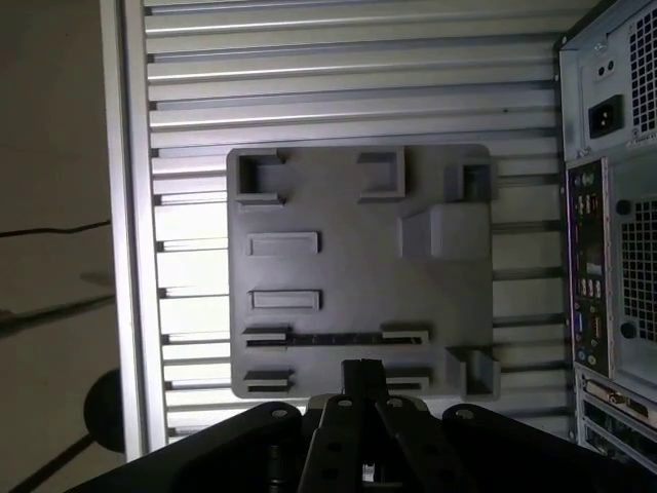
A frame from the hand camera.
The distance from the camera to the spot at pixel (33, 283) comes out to 116.6 centimeters.
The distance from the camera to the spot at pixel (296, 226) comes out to 33.2 centimeters.
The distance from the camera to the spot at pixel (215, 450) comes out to 9.2 centimeters.
